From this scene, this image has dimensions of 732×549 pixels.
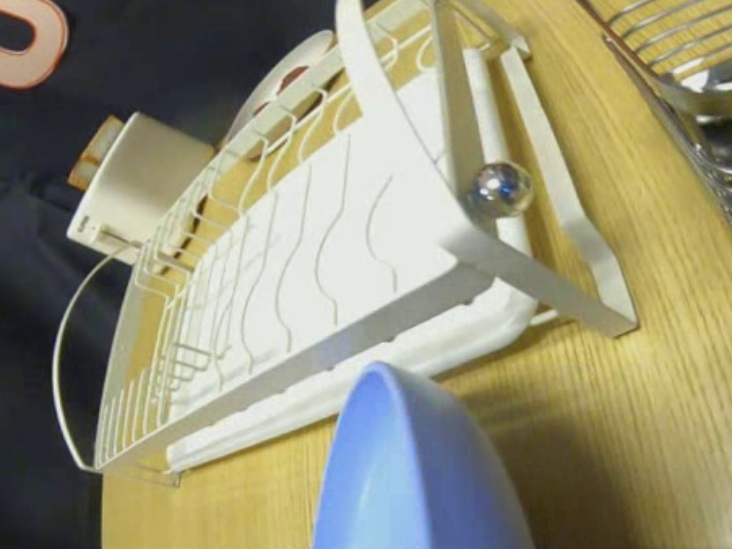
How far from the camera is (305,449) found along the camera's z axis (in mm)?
274

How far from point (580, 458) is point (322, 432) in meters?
0.147

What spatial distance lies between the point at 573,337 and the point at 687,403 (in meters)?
0.052

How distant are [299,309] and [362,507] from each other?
15.0cm

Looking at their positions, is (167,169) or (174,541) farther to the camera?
(167,169)

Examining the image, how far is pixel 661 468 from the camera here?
0.442 feet

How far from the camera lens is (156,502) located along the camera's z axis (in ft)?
1.419

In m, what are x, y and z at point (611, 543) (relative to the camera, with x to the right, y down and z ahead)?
(0.075, 0.098, 0.136)

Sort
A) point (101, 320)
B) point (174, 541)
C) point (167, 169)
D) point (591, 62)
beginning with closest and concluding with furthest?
point (591, 62) → point (174, 541) → point (167, 169) → point (101, 320)

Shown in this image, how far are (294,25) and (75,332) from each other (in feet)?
2.553

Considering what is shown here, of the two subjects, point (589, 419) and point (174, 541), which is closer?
point (589, 419)

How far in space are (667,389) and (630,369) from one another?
0.016 metres

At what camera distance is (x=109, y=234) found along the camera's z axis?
0.619m

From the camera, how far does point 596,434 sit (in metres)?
0.158

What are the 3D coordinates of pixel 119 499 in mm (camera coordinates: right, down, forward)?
(-316, 288, 541)

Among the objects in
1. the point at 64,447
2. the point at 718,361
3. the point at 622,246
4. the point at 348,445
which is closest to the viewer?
the point at 718,361

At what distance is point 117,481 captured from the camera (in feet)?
1.838

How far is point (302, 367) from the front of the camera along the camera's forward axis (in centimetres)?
19.3

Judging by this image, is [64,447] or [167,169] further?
[64,447]

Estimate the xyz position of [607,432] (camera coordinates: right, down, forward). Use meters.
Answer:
(0.079, 0.059, 0.155)

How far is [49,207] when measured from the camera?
981mm

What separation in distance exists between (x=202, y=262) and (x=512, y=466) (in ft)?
1.318

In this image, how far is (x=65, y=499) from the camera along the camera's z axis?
85.0 cm
